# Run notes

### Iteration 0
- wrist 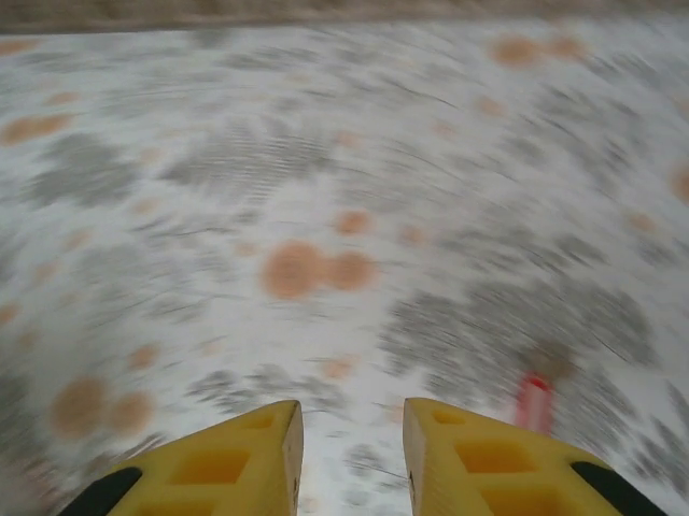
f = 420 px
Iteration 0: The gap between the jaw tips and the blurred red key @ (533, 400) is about 6.9 inches.

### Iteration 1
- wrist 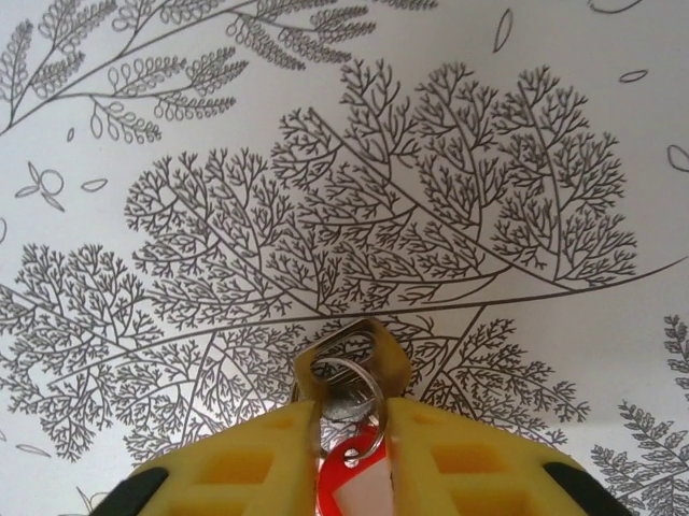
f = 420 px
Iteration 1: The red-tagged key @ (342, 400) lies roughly 0.3 inches from the fingertips.
